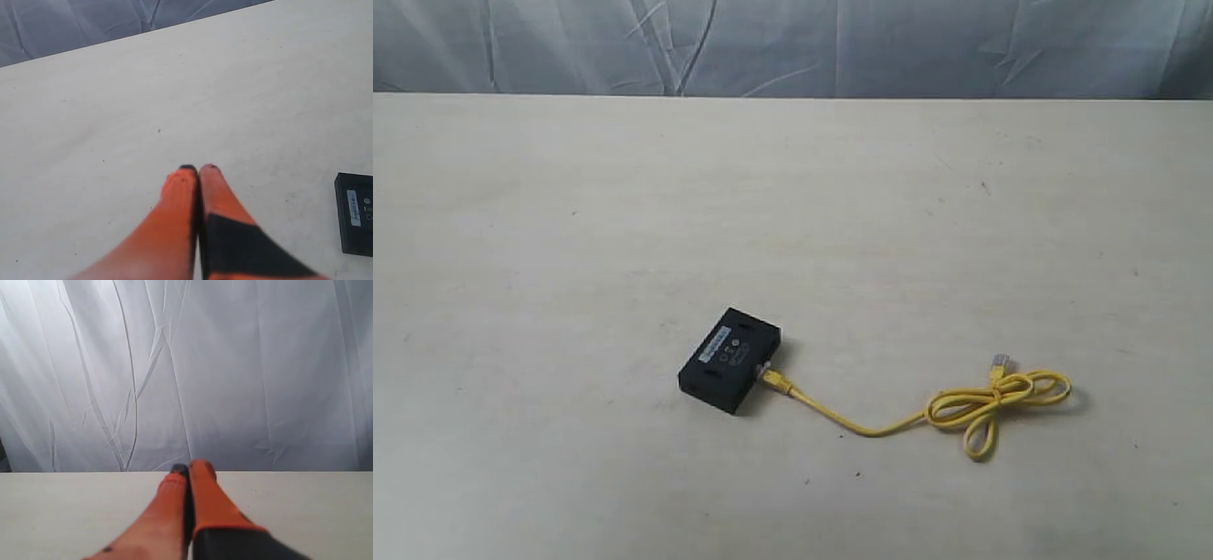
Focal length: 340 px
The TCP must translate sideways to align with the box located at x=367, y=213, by 178 millimeters to the right.
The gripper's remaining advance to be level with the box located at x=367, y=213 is 195 millimeters.
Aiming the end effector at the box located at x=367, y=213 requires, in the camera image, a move down.
